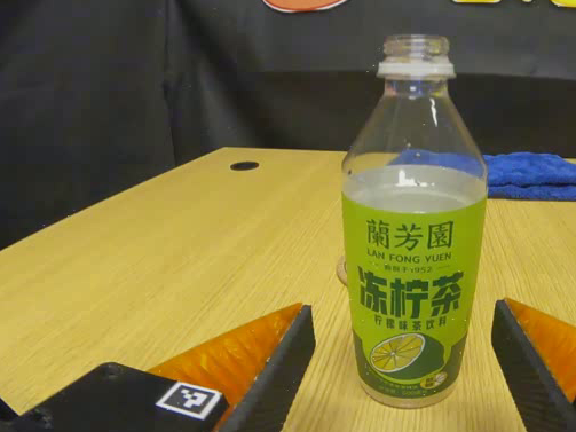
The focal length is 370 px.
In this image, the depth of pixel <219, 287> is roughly 30.2 centimeters.
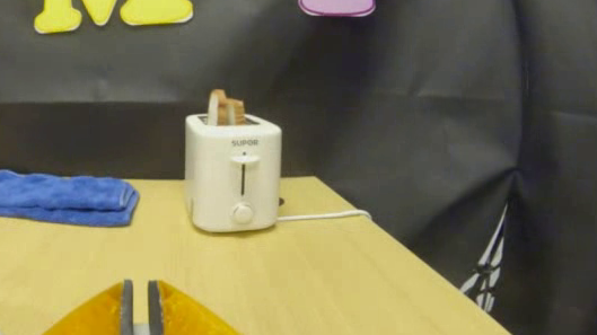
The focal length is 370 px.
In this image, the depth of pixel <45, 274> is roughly 31.1 centimeters.
